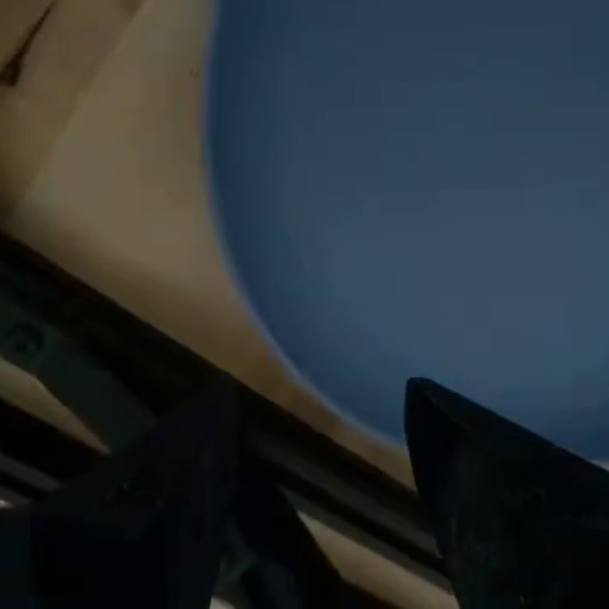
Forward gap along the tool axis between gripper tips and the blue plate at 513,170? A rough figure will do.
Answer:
6 cm
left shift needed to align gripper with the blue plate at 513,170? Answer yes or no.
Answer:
no
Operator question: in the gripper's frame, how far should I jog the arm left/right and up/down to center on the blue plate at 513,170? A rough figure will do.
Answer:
right by 6 cm and up by 4 cm
